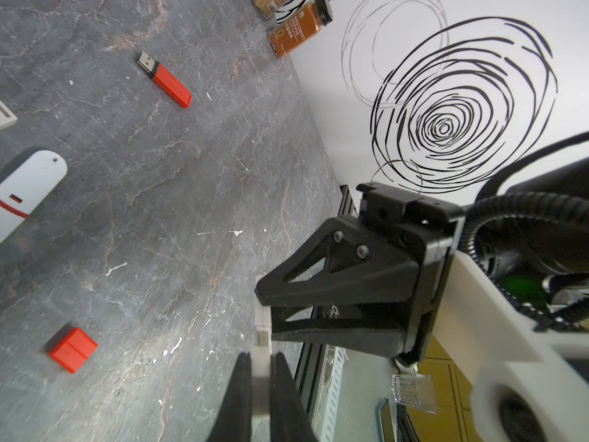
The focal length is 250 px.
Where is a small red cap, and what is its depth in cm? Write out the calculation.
Location: (76, 347)
Opposite edges: (62, 340), (85, 360)
Size in the image = √((85 - 62)² + (360 - 340)²) = 30 px
True size ≈ 1.7 cm
Distance = focal length × true size / size in the image = 250 × 1.7 / 30 = 14.2 cm
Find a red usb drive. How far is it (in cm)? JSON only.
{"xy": [159, 74], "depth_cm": 22.3}
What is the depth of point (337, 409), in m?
0.387
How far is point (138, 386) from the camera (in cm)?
16.8
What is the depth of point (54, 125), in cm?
15.7
